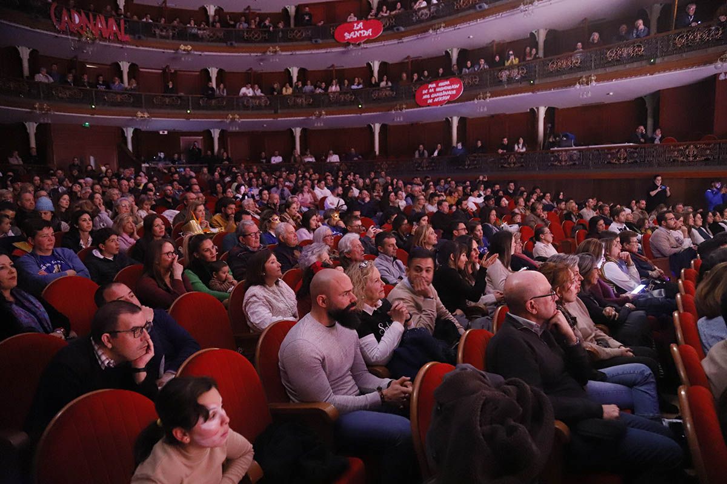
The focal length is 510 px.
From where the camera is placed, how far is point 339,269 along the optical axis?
2947 millimetres

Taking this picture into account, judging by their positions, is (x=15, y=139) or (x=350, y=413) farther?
(x=15, y=139)

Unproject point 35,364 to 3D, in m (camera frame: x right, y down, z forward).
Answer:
(-1.41, 0.53, 2.19)

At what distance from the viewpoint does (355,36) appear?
16719 millimetres

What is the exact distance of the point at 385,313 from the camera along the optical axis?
9.78ft

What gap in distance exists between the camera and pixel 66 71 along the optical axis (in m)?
17.9

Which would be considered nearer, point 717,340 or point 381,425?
point 381,425

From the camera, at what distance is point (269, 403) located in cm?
220

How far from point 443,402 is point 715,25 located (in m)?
13.2

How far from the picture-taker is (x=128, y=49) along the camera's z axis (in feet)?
57.8

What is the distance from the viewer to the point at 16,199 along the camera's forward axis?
7.67 metres

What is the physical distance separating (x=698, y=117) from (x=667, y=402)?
43.5 feet

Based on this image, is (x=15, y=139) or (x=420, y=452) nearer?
(x=420, y=452)

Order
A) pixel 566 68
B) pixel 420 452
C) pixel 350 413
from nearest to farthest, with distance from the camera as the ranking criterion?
1. pixel 420 452
2. pixel 350 413
3. pixel 566 68

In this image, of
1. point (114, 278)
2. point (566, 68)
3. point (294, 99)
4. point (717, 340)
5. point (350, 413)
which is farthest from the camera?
point (294, 99)

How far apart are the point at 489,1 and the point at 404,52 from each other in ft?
15.0

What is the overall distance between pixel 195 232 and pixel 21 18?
13.2m

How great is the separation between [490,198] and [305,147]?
44.5 feet

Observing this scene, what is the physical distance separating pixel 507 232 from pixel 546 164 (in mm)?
11695

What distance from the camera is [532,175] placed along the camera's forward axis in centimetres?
1522

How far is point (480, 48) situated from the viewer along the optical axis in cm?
1842

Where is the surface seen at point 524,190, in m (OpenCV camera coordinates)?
(4.07, -1.31, 12.88)

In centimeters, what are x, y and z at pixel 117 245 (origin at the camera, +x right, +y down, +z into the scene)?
(-207, 3, 428)
